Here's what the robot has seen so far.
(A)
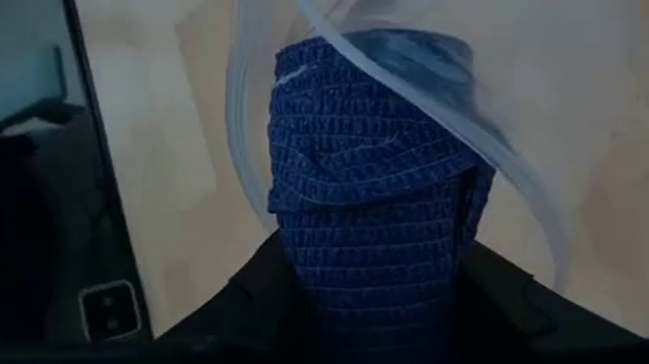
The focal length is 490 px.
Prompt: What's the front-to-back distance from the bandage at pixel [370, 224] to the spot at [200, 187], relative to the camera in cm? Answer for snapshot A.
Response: about 29.7 cm

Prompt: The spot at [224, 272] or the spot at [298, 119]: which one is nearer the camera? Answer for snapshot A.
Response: the spot at [298, 119]

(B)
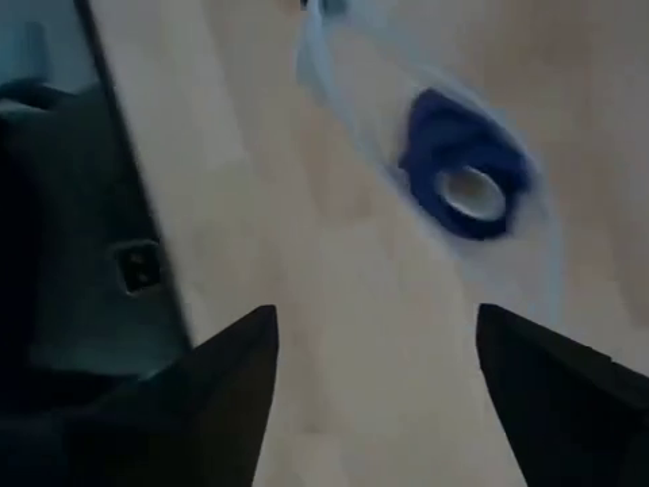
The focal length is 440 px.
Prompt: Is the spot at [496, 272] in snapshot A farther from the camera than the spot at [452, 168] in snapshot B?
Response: no

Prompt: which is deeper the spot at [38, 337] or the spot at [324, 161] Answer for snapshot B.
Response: the spot at [38, 337]

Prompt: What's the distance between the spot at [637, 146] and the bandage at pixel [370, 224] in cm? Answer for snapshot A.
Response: about 18.6 cm

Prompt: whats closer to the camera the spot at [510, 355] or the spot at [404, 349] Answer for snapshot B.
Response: the spot at [510, 355]

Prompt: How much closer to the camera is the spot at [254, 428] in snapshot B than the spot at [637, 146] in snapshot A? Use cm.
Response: 12.3 cm

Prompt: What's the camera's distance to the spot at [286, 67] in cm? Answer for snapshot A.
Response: about 8.2 cm

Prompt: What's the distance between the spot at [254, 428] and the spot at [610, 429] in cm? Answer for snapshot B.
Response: about 6.1 cm

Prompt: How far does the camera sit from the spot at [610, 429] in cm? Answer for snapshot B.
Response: about 6.0 cm

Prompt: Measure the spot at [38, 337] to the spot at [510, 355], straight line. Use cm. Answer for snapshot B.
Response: about 77.7 cm

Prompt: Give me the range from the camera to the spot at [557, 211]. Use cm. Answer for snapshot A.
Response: about 22.9 cm

